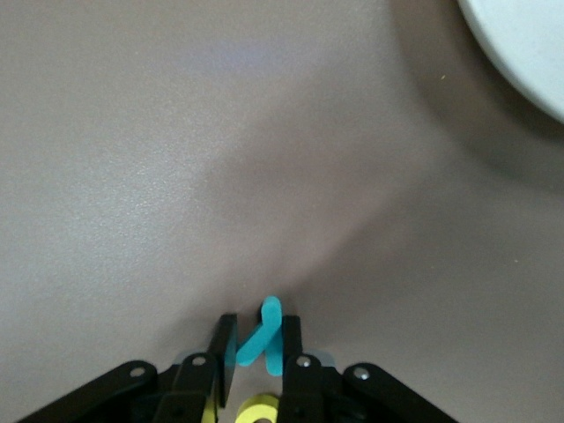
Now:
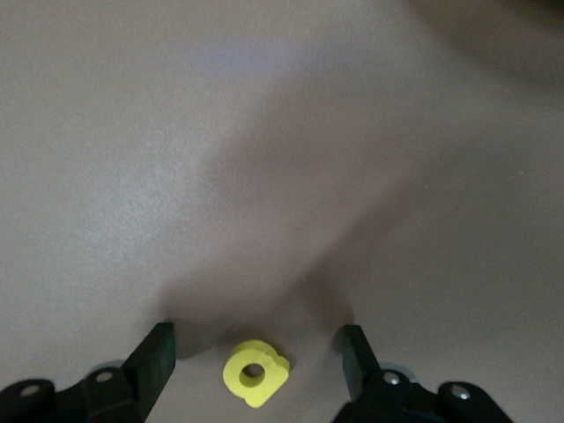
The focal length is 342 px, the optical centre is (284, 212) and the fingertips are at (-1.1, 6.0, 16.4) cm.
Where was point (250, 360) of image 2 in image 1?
[260, 415]
